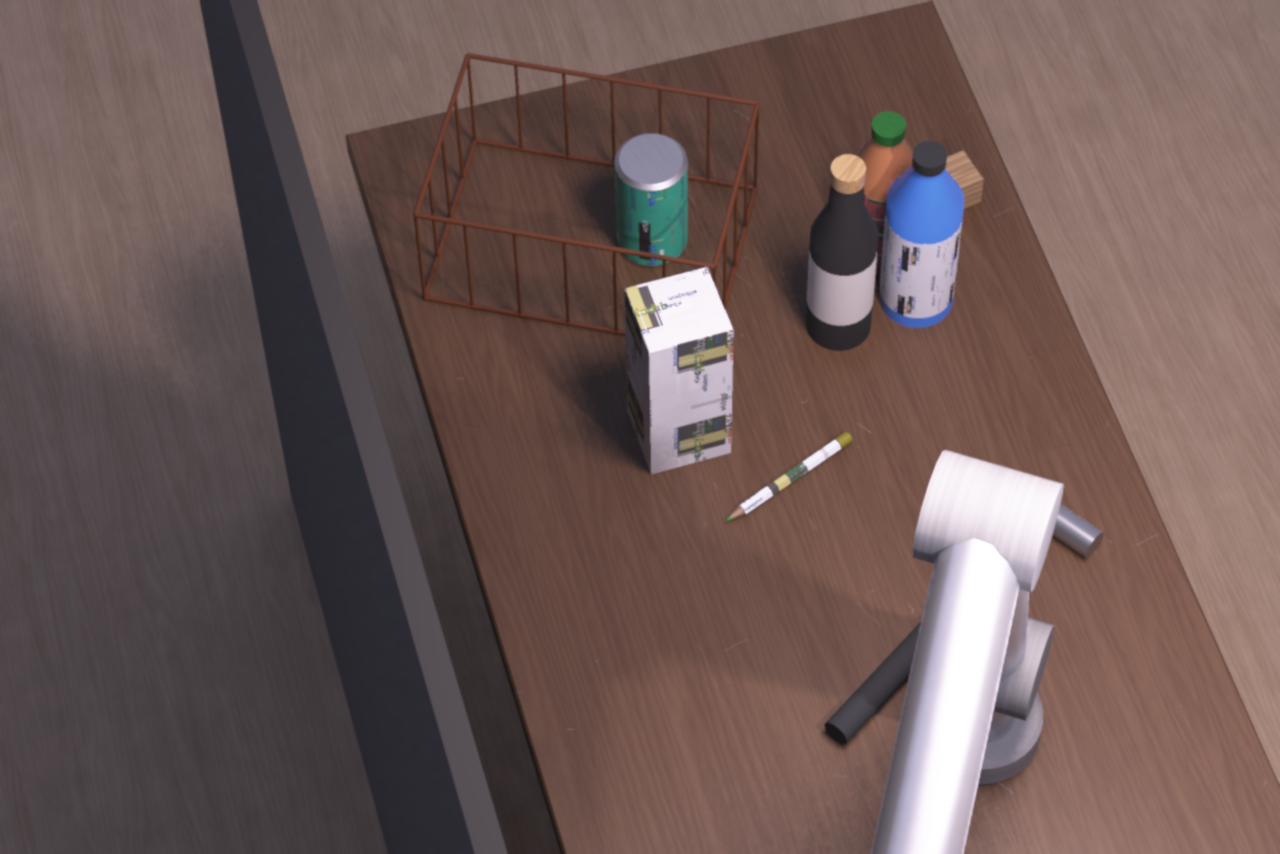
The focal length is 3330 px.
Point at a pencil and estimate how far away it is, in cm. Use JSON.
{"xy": [792, 475], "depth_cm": 294.9}
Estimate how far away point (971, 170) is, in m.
3.101
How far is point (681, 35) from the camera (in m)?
4.038
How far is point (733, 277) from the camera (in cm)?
307.7
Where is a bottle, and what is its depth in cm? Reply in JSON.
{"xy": [842, 262], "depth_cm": 292.3}
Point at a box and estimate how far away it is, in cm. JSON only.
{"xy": [679, 369], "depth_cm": 284.0}
